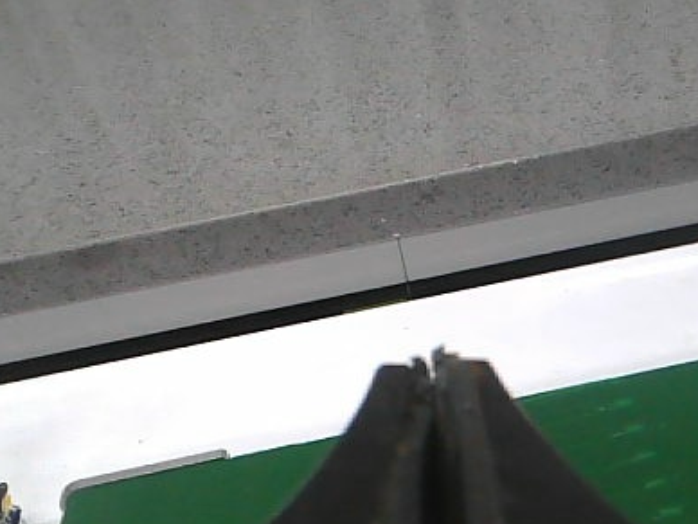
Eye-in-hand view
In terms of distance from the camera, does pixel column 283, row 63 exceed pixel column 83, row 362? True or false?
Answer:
true
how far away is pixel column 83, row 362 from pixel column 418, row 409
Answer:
Looks like 55.4 centimetres.
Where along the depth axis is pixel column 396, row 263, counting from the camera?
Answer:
Close to 59.1 centimetres.
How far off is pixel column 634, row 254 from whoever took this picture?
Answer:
Roughly 59.2 centimetres from the viewpoint.
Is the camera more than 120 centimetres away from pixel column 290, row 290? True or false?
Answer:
false
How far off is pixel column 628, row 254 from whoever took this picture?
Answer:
Around 59.5 centimetres.
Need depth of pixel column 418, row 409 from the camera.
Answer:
I'd estimate 10.2 centimetres.
